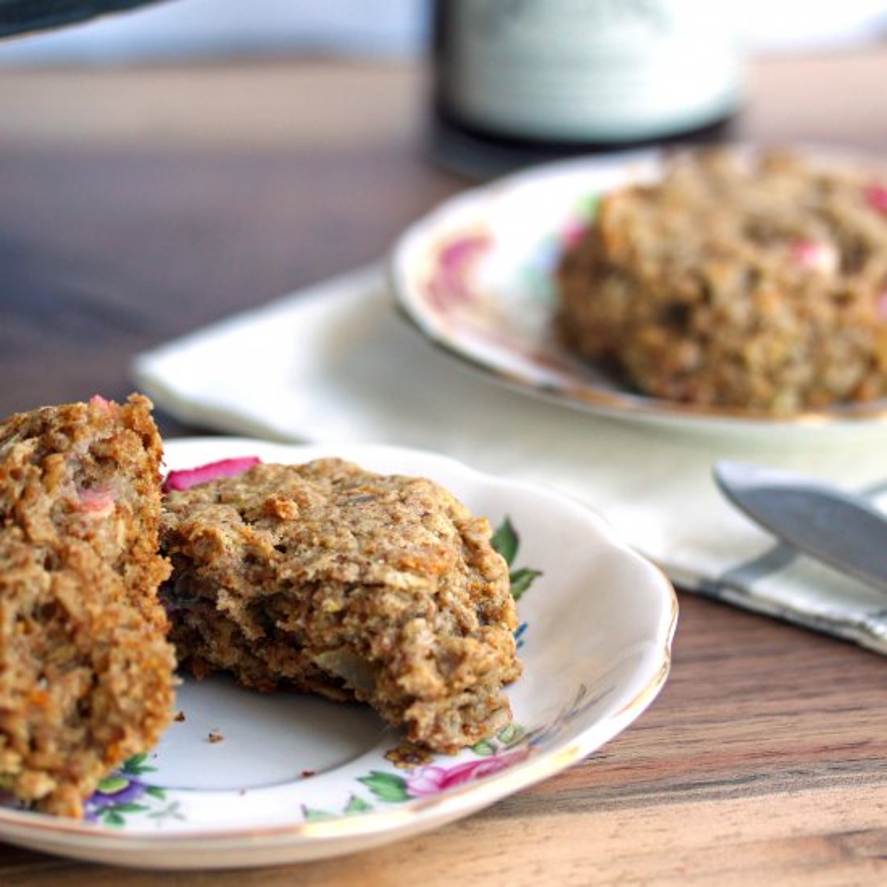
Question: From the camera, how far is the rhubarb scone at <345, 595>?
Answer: Somewhere near 394 mm.

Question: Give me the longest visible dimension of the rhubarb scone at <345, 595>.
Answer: Around 68 mm long.

